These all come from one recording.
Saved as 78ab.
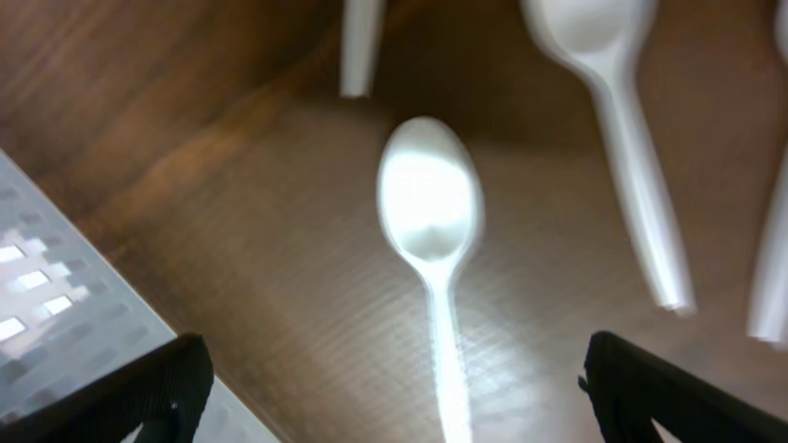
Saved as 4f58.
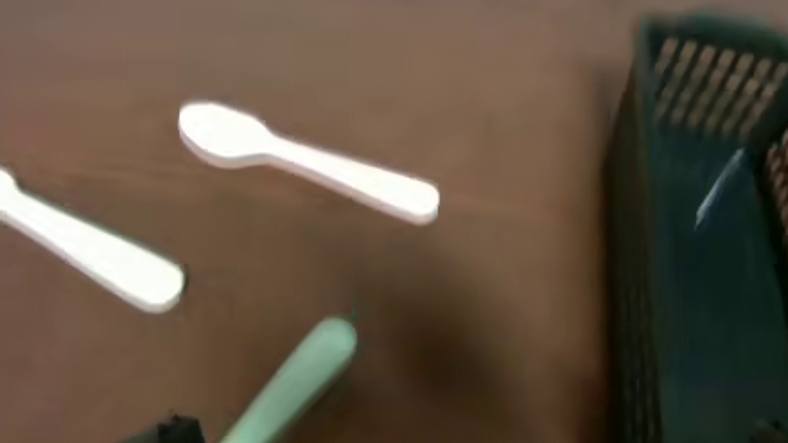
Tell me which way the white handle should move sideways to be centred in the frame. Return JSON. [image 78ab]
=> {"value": "left"}
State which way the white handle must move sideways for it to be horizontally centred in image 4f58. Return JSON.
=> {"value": "right"}
